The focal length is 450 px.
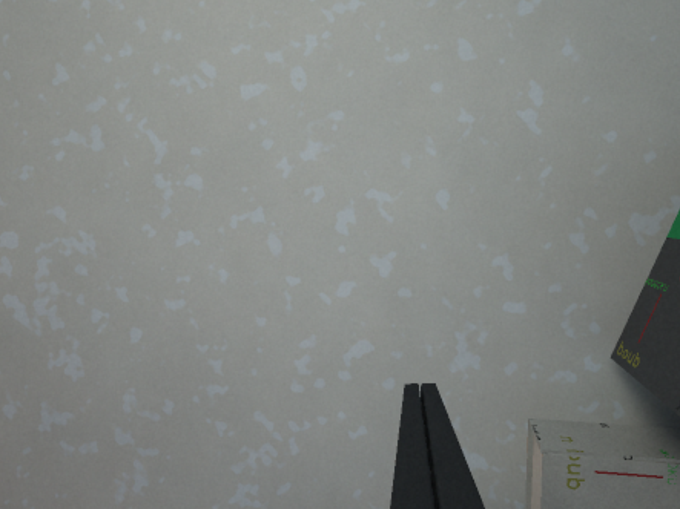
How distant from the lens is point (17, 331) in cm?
21.1

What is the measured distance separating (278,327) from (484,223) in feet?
0.297

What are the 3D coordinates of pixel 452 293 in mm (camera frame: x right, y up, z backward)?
(43, -15, -170)

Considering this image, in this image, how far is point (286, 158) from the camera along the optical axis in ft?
0.585

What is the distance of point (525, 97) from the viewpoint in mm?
157

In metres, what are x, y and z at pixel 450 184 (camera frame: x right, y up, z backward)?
(0.042, 0.027, -0.166)

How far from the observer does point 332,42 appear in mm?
170

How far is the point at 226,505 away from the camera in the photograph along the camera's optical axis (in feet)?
0.652

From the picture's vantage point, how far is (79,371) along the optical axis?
0.207 m

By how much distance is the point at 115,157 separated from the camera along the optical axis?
19.3 centimetres

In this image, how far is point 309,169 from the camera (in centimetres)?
17.7

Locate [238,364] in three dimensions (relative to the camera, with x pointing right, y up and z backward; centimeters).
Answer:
(-4.0, -4.4, -19.1)

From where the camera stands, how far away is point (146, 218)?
0.193 metres
